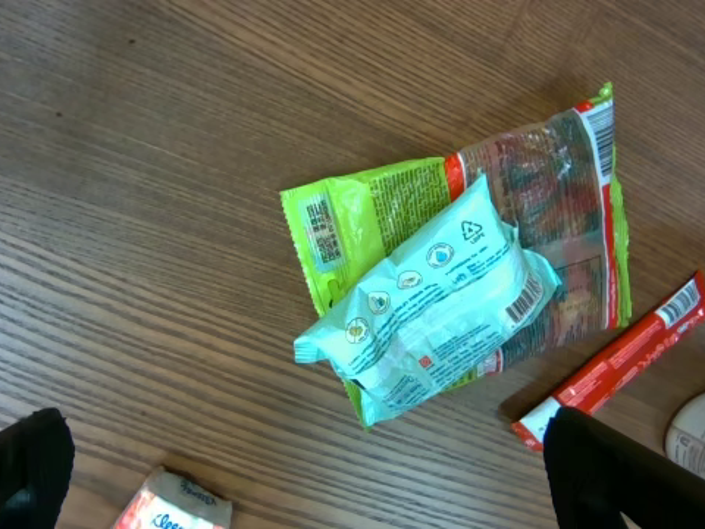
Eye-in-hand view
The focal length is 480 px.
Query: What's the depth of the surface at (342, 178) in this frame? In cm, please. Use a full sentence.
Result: The surface at (342, 178) has a depth from the camera of 23.4 centimetres.
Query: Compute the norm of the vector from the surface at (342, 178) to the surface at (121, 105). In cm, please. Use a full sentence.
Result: The vector from the surface at (342, 178) to the surface at (121, 105) has a length of 10.7 centimetres.
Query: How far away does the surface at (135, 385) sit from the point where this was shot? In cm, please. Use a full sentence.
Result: The scene depth at the surface at (135, 385) is 24.3 centimetres.
